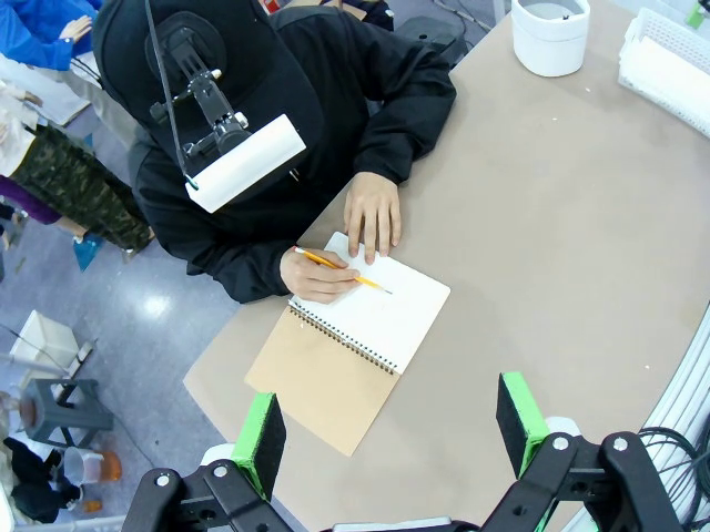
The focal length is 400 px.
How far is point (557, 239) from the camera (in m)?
0.54
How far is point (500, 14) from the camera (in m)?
1.16
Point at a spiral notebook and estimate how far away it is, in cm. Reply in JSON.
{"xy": [334, 359], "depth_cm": 58.1}
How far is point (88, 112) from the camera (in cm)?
266.7
